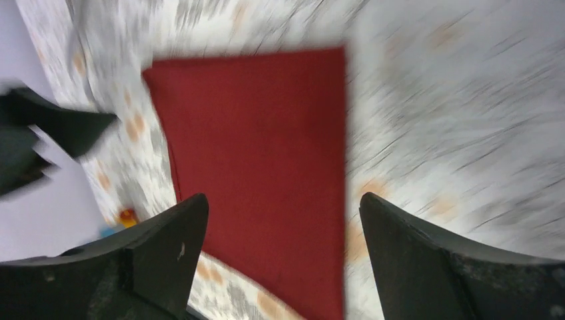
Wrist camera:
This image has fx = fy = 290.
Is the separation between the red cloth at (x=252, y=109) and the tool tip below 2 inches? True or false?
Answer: False
